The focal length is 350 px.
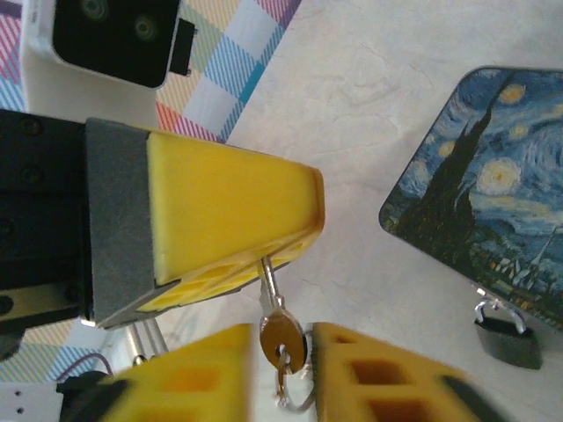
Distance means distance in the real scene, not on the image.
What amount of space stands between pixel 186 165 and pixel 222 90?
0.67m

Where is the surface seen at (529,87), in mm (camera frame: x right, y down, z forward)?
(149, -74, 202)

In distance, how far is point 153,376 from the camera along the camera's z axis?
0.213 feet

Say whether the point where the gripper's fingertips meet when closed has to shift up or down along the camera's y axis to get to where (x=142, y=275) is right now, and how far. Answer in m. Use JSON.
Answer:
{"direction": "up", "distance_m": 0.021}

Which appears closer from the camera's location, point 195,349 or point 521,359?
point 195,349

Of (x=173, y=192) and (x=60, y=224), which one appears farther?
(x=60, y=224)

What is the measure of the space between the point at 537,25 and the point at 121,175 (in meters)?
0.36

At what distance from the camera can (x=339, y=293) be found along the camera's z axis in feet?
1.12

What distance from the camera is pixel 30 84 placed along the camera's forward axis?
0.395 feet

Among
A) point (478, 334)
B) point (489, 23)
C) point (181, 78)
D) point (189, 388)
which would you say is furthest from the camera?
point (181, 78)

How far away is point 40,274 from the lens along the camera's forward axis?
0.11 metres

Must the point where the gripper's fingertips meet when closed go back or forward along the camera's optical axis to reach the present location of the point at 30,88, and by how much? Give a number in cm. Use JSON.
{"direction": "forward", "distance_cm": 2.8}

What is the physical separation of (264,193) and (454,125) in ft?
0.66

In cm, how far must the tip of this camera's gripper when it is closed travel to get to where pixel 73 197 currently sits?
8.0

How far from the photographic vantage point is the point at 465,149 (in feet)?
0.71

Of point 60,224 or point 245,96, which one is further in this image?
point 245,96

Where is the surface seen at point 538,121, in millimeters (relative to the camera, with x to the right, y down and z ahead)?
(147, -51, 192)

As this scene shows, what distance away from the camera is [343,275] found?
345 millimetres

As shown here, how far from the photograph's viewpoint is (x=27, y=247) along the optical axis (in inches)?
3.96

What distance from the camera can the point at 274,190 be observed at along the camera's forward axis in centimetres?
7.8

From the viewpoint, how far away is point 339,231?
0.37 m

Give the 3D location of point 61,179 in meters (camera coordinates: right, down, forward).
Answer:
(-0.067, -0.010, 0.106)

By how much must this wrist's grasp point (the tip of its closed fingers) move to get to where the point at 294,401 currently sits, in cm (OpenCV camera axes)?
(1.5, 14.7, 23.8)

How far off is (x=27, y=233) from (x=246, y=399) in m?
0.08

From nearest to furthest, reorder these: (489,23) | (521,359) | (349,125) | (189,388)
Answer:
(189,388)
(521,359)
(489,23)
(349,125)

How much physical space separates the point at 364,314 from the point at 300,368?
24.6 cm
